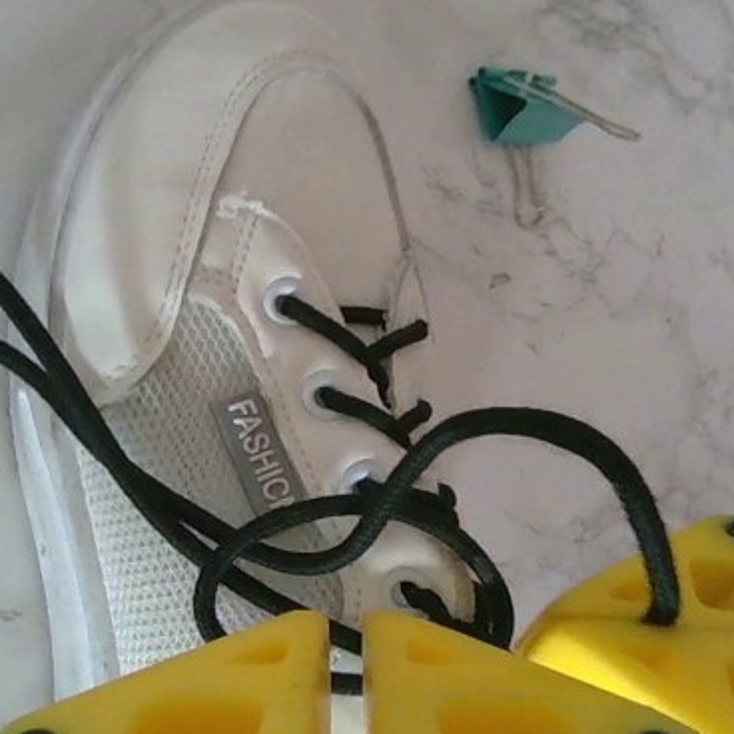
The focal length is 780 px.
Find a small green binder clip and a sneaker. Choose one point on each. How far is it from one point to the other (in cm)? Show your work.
Small green binder clip: pixel (521, 108), depth ≈ 28.4 cm
Sneaker: pixel (182, 232), depth ≈ 14.4 cm
Offset in the image plane ≈ 12.3 cm
Depth offset = 28.4 - 14.4 = 14.0 cm
Total distance = sqrt(offset in the image plane^2 + depth offset^2) = sqrt(12.3^2 + 14.0^2) = 18.6 cm
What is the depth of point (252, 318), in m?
0.149
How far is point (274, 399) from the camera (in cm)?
14.7
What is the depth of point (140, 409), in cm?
14.2
